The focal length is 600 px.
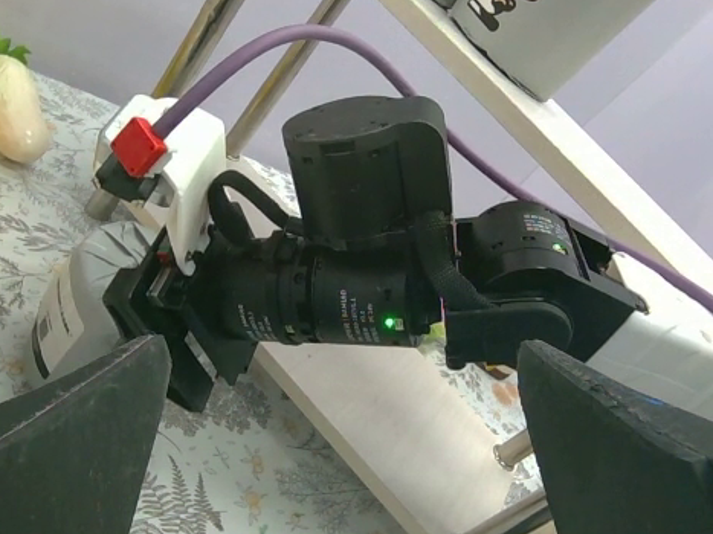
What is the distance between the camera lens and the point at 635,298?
0.265 m

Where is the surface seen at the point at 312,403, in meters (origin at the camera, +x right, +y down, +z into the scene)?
(-0.038, 0.116, 0.507)

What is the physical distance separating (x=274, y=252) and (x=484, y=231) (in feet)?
0.340

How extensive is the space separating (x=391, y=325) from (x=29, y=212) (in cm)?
40.8

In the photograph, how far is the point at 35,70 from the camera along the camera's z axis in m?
0.696

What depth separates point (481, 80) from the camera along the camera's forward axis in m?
0.385

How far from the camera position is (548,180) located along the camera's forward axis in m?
1.097

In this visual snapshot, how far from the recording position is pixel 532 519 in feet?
1.493

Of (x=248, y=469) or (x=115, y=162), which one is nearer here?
(x=115, y=162)

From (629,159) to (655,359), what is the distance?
0.808m

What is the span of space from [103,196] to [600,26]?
44.8 cm

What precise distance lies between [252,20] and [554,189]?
0.613 m

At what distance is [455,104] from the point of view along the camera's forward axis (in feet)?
3.104

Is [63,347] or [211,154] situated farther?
[63,347]

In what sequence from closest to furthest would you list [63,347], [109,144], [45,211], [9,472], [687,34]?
[9,472] < [109,144] < [63,347] < [45,211] < [687,34]

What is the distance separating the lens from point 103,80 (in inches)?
28.75

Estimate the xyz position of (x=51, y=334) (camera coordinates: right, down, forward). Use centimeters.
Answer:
(-20.5, 4.6, 39.5)

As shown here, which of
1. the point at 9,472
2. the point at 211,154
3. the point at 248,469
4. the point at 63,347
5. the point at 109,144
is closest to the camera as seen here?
the point at 9,472

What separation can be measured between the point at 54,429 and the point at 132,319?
199mm

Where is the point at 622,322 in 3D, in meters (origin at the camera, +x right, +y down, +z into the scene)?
(0.117, 0.025, 0.264)

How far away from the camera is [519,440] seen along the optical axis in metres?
0.626

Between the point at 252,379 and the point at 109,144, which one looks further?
the point at 252,379

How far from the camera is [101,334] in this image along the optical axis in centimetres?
37.0
